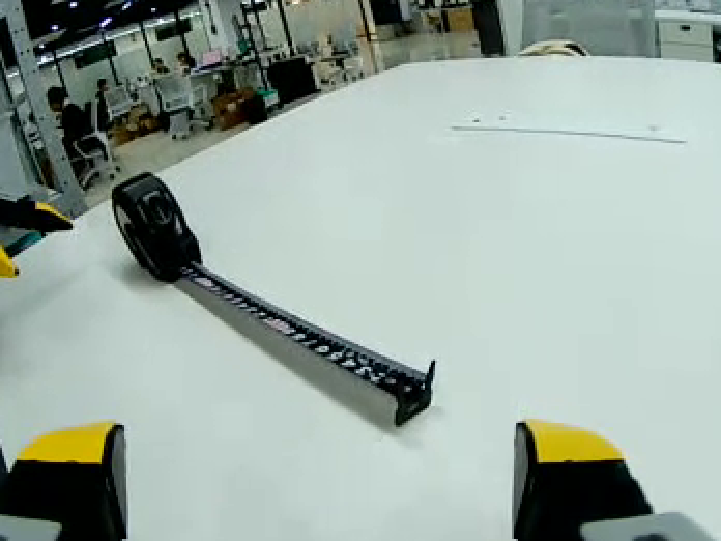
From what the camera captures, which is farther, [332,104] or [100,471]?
[332,104]

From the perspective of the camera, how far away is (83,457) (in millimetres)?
109

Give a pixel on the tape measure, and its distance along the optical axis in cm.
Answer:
[152, 226], 32.4 cm

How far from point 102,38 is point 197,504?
623.9cm

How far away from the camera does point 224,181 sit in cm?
54.6

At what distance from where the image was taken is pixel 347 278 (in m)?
0.298

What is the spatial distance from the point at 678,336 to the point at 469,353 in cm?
11.6

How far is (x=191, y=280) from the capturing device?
321 mm

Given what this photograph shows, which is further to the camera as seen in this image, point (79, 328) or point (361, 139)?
point (361, 139)

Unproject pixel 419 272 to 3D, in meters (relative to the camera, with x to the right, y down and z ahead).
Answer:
(0.039, 0.002, 0.287)

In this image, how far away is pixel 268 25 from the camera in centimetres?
501.8

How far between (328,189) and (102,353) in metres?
0.270

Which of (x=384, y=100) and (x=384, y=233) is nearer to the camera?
(x=384, y=233)

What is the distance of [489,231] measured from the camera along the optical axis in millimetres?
311

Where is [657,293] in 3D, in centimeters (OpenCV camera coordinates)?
(17.4, 1.8, 21.3)

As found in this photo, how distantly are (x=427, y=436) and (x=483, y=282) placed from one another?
113 mm

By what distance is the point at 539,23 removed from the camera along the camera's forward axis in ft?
3.563

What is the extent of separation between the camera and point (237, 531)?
15.2cm
